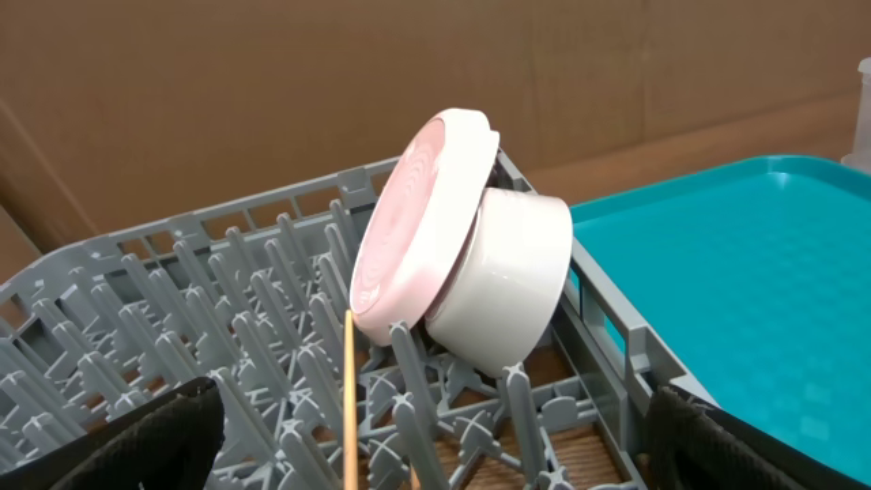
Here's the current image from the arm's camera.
[request] Is 0.078 m more than the distance from the fingertips to the thin wooden chopstick at 349,441? Answer yes or no.
[reply] no
[request] How far away is the teal tray at 730,247 from the hand's fingertips? No need to be exact.
[reply] 0.38 m
[request] i need the depth for the small white cup at 491,311
No need to be exact.
[reply] 0.23 m
[request] Side offset from my fingertips to the small white cup at 491,311? No need to be exact.
[reply] right: 0.03 m
